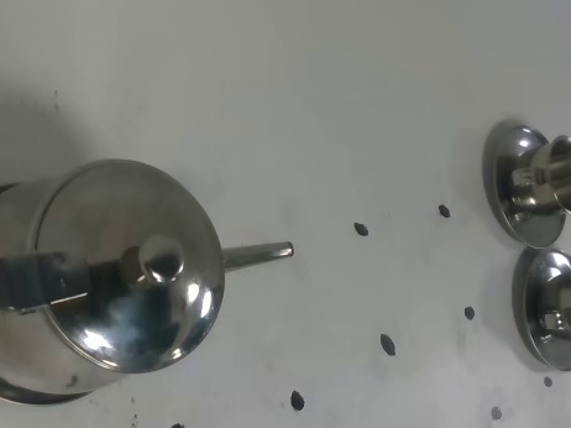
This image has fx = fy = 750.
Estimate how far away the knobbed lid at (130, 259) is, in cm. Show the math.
True span ≈ 7.2 cm
Edges: (112, 160), (150, 371)
Span in pixels = sqrt((150 - 112)^2 + (371 - 160)^2) = 214 px
Distance from the camera = focal length * true span / span in pixels = 750 * 7.2 / 214 = 25.2 cm
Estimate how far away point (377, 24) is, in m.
0.50
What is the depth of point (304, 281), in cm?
42.8
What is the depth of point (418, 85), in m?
0.53
